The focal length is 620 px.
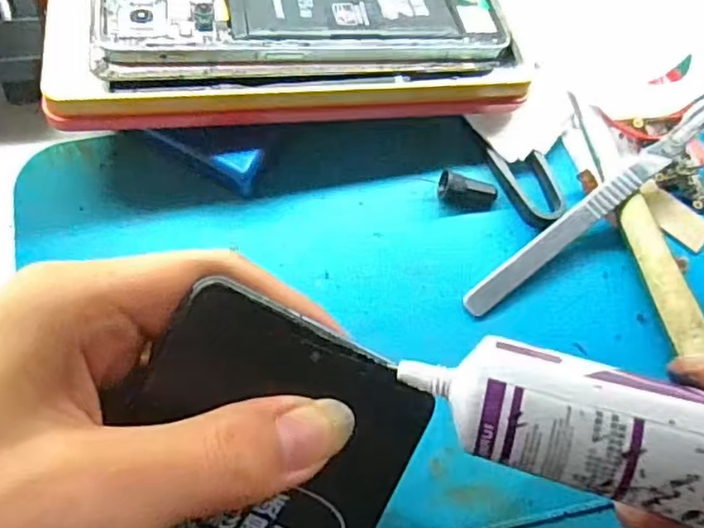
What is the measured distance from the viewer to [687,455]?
0.138 meters

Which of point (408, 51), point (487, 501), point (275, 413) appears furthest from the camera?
point (408, 51)

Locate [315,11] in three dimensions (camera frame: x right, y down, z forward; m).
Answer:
(-0.014, -0.097, 0.231)

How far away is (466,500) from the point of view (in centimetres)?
21.4

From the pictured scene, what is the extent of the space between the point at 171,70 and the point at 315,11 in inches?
2.38

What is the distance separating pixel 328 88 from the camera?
23.0 centimetres

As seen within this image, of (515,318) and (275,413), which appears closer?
(275,413)

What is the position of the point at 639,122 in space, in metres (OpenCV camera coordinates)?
(0.117, -0.058, 0.260)

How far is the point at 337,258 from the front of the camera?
0.772ft

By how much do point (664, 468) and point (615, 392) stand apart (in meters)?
0.017

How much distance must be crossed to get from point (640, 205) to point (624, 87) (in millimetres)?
57

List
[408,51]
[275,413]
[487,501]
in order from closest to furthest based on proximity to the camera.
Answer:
[275,413] < [487,501] < [408,51]

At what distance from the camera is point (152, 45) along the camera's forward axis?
0.211 m

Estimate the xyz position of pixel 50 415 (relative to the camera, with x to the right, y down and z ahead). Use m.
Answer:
(-0.066, 0.033, 0.135)

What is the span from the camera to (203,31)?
0.715ft

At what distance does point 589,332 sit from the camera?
9.28 inches

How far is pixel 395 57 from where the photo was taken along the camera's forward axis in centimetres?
23.4

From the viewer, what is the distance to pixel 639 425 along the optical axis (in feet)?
0.461

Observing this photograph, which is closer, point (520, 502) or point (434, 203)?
point (520, 502)

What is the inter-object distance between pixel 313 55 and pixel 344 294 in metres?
0.089

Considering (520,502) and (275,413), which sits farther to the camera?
(520,502)
